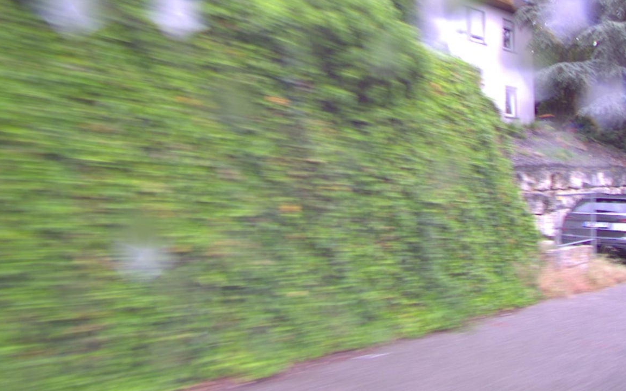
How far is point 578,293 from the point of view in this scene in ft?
26.0

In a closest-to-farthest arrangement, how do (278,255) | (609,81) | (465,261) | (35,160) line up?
(35,160) → (278,255) → (465,261) → (609,81)

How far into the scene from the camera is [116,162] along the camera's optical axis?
4061 mm

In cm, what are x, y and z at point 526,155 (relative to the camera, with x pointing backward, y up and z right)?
(-1455, 104, 571)

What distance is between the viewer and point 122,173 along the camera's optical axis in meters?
4.03

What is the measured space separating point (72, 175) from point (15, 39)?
3.33 ft

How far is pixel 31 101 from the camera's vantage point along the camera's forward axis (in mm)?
3648

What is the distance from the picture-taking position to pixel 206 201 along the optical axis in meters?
4.51

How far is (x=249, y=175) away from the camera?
487cm

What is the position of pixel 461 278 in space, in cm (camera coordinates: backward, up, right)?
(-660, -97, 180)

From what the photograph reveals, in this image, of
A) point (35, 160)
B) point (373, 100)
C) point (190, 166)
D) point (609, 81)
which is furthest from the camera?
point (609, 81)

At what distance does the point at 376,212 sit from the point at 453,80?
337 centimetres

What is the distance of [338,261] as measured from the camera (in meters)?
5.23

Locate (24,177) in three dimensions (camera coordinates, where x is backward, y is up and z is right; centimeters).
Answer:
(-352, 12, -194)

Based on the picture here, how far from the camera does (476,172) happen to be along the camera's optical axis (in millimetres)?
7519

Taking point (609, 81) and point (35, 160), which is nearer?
point (35, 160)

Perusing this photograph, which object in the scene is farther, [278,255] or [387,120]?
[387,120]

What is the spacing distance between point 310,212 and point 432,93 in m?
3.31

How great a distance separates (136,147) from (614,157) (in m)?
18.9

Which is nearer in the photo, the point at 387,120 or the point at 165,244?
the point at 165,244

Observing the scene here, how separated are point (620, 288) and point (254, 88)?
685 centimetres

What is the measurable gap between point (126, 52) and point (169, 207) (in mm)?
1291

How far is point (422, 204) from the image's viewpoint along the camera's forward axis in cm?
631
